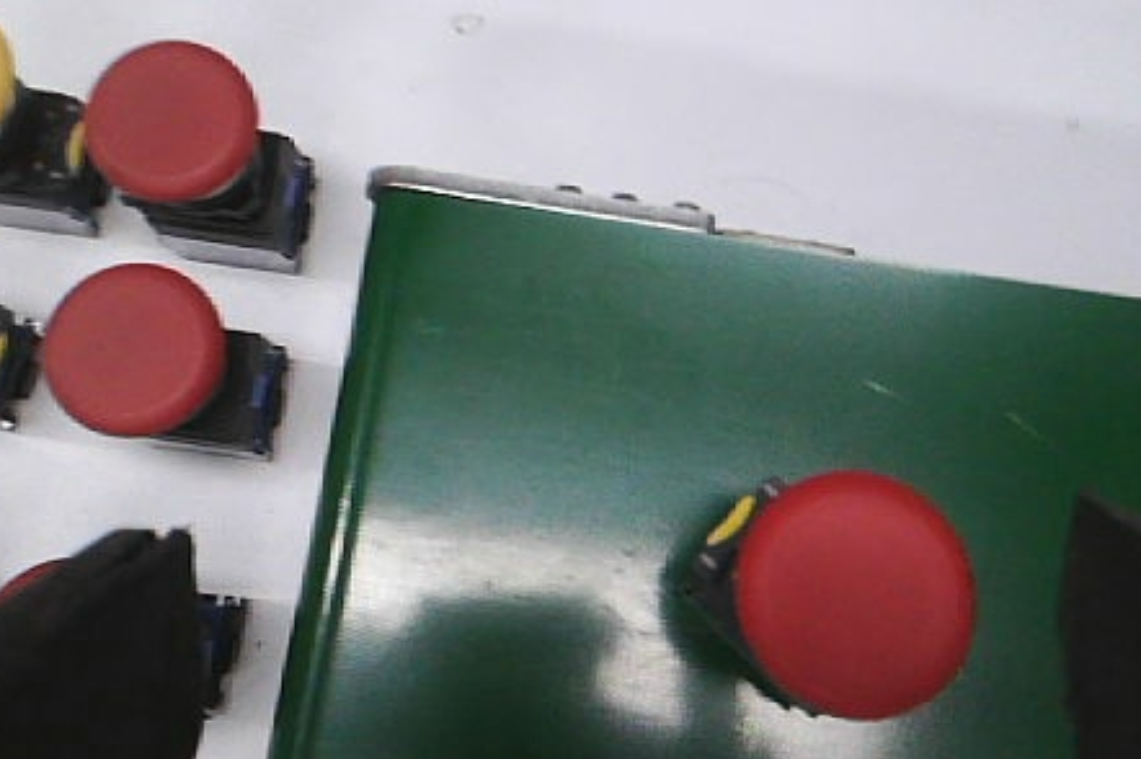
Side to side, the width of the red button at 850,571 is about 3.5 centimetres.
